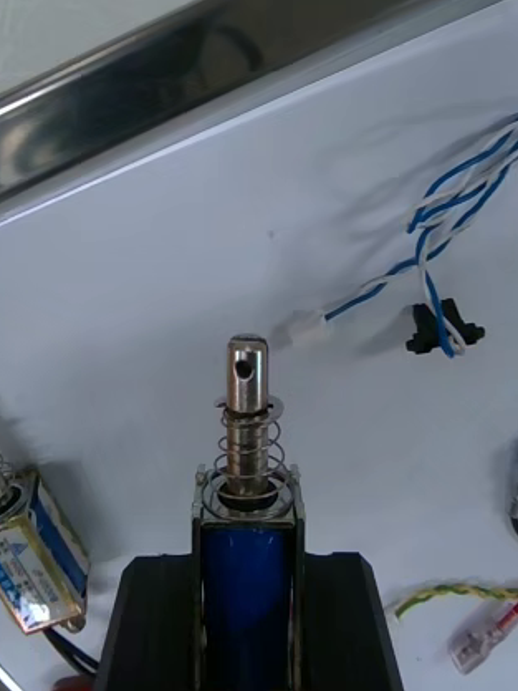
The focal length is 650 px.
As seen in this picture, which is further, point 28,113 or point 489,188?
point 489,188

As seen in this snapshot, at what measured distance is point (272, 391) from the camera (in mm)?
143

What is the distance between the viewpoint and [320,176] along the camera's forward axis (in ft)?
0.399

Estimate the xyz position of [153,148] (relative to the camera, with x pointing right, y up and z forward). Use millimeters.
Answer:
(-19, 35, 113)

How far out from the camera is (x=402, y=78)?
0.379 ft

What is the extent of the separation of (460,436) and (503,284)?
0.129 feet

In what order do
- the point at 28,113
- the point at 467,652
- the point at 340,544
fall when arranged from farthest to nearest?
the point at 467,652, the point at 340,544, the point at 28,113

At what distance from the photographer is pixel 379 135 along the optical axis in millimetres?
120

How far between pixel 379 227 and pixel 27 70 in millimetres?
72

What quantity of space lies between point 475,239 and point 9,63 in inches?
3.78

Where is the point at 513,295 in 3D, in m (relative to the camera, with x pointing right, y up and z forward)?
(0.056, 0.011, 0.143)

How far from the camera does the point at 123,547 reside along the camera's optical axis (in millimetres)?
155

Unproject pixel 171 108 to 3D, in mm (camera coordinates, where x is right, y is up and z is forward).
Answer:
(-12, 32, 85)

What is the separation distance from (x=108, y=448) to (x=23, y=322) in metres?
0.034

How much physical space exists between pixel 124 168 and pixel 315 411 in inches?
2.67

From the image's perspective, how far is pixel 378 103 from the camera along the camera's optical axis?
0.383 feet

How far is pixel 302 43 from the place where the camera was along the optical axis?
0.275 feet

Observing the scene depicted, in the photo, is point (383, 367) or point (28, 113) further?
point (383, 367)

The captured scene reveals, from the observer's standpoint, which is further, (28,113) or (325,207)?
(325,207)

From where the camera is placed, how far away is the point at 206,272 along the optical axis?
0.127 metres

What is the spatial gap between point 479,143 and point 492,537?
0.344 ft

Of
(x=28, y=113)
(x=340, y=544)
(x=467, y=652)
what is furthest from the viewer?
(x=467, y=652)

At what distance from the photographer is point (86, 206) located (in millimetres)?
116
